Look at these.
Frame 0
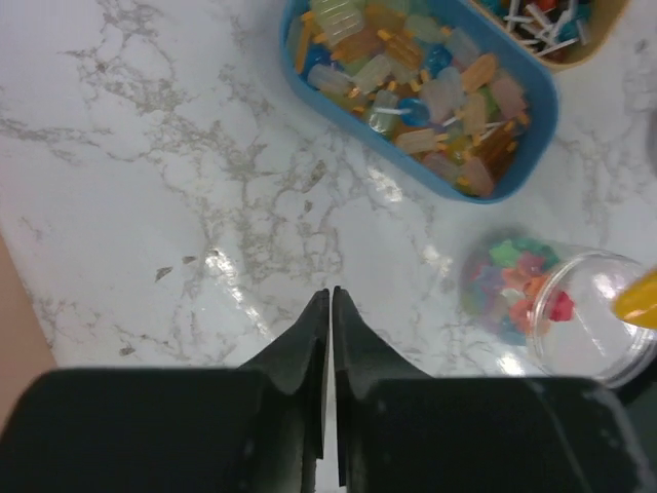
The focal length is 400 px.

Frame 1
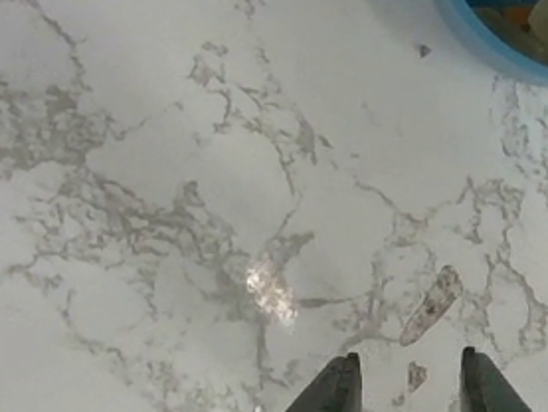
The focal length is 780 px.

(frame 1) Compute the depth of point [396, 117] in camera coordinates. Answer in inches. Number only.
8
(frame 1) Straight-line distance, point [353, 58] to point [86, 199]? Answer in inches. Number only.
3
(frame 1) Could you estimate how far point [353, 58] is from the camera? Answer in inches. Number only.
8
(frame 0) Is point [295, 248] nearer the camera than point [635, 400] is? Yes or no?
yes
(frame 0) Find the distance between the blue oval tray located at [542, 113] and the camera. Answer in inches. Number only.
11
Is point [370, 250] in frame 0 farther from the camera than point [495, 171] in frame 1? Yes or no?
yes
